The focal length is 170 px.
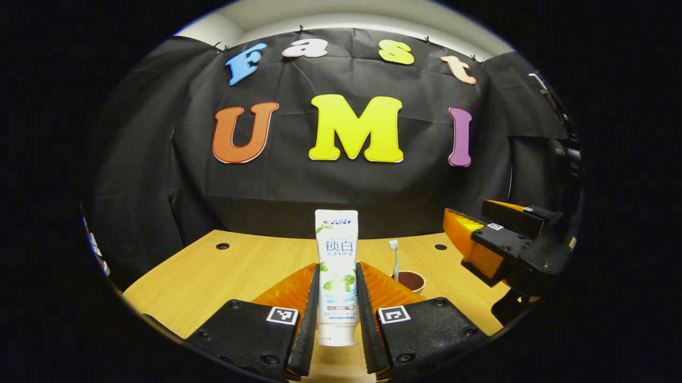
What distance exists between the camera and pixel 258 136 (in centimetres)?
54.2

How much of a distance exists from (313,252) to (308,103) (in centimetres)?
59.6

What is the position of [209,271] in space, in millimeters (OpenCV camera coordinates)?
(-355, 239, 319)

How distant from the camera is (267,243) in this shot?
546mm

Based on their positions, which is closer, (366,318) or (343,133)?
(366,318)

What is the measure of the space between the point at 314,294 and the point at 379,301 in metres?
0.041

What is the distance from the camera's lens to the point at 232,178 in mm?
551

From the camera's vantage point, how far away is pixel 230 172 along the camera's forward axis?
21.51 inches

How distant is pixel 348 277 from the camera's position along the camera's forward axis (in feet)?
0.367

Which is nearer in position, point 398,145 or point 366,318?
point 366,318

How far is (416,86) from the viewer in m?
0.528

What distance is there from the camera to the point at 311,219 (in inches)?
23.89

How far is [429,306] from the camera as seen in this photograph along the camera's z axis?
5.9 cm

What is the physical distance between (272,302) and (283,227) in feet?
1.836

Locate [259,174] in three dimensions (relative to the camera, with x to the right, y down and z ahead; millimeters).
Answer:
(-286, -83, 562)

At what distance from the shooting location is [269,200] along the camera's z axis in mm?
580

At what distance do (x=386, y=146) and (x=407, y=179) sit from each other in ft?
0.534

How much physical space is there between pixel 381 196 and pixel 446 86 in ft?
2.254

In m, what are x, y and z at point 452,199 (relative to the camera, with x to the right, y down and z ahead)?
(0.499, 0.024, 0.631)

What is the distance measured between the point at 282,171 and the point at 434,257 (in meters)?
0.625
